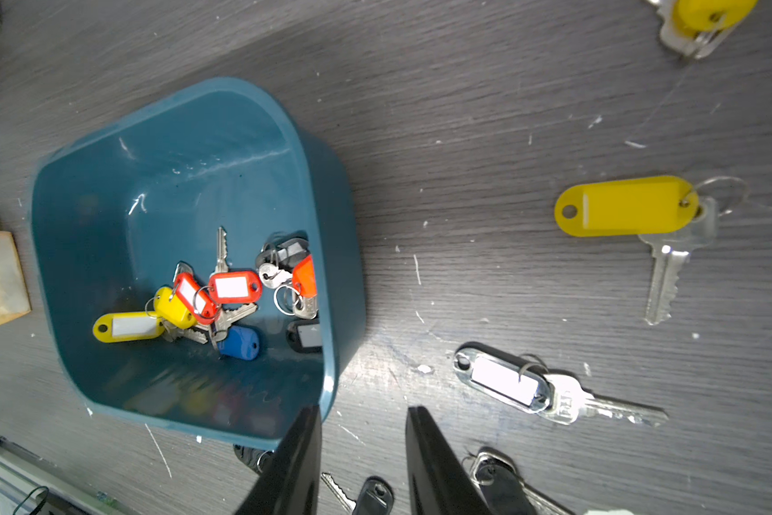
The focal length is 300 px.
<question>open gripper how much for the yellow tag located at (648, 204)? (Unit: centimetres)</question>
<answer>2.2 cm</answer>
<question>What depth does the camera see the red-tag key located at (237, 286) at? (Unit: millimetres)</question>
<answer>221 mm</answer>
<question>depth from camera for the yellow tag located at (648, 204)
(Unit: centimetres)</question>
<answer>12.6 cm</answer>
